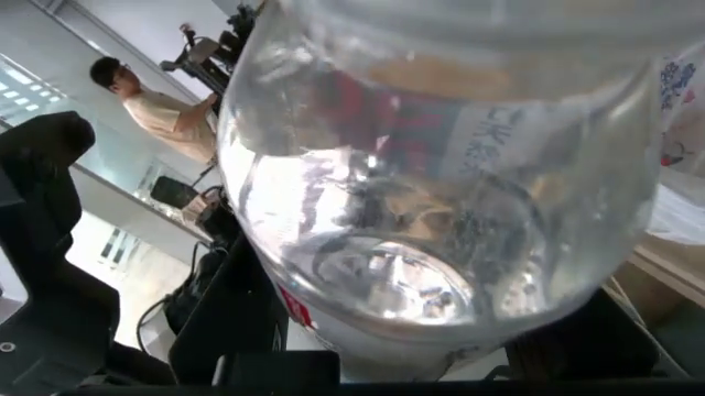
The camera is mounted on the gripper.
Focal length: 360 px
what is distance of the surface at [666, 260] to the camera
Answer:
~433 millimetres
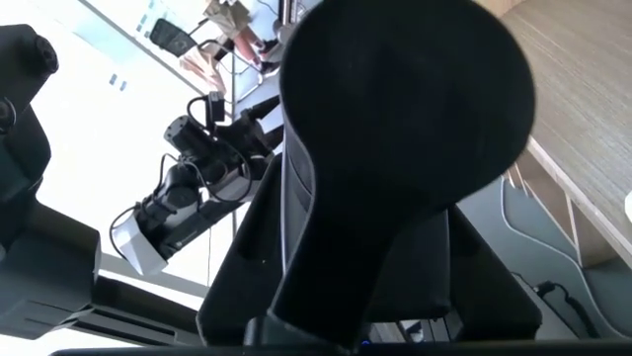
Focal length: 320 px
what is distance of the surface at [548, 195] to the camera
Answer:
~1021 millimetres
